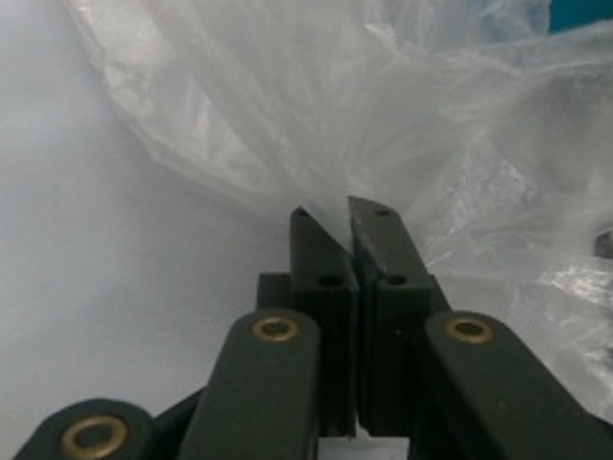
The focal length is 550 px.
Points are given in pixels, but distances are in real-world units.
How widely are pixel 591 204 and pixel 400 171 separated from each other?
49 mm

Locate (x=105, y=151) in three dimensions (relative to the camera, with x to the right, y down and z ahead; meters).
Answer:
(-0.043, -0.017, 0.118)

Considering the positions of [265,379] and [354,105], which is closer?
[265,379]

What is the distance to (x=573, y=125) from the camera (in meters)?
0.141

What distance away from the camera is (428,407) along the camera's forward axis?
75 mm

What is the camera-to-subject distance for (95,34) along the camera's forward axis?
0.402ft

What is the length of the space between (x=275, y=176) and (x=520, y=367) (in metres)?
0.064

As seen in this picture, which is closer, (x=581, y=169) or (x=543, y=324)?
(x=543, y=324)

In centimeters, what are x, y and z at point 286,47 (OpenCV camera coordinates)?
(-0.4, -3.9, 11.9)

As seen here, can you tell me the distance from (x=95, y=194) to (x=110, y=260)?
15mm

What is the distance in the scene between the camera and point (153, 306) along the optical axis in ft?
0.384

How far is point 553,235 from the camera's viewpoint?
0.123m

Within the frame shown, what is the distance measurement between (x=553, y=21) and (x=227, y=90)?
0.090 metres

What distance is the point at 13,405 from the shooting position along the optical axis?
0.108 metres

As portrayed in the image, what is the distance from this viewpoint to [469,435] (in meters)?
0.060

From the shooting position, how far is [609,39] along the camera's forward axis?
0.146 meters

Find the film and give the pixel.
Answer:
(400, 95)
